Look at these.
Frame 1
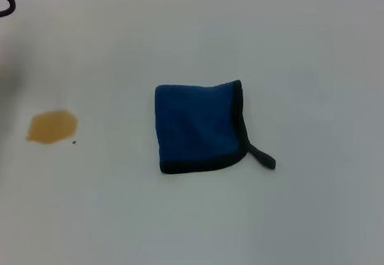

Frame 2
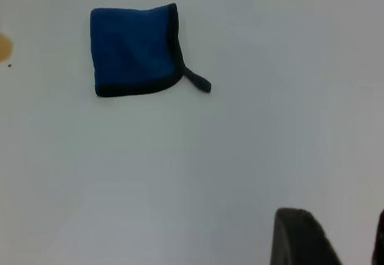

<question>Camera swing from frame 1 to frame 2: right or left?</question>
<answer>right</answer>
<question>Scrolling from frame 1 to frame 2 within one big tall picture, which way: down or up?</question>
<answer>down</answer>
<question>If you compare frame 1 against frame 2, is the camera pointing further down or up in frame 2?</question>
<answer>down</answer>
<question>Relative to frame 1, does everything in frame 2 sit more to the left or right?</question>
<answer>left</answer>
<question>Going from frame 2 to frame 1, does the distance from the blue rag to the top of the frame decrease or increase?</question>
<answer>increase</answer>
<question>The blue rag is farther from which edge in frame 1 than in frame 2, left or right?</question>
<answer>left</answer>
